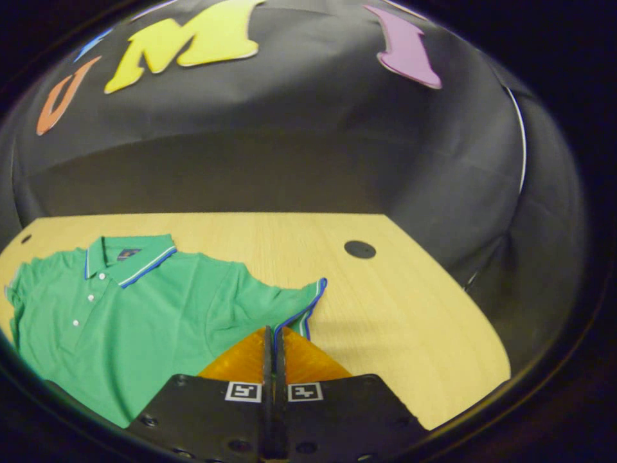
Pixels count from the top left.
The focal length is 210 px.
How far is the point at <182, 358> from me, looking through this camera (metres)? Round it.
The point at <182, 358> sits about 0.12 m away.
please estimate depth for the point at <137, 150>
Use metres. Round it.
Depth: 0.26 m.
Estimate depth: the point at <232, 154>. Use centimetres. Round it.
Its depth is about 32 cm.
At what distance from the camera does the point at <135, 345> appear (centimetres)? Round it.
Its depth is about 12 cm.
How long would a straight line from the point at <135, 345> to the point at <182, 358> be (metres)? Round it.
0.06 m
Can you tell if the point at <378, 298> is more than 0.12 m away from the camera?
Yes.
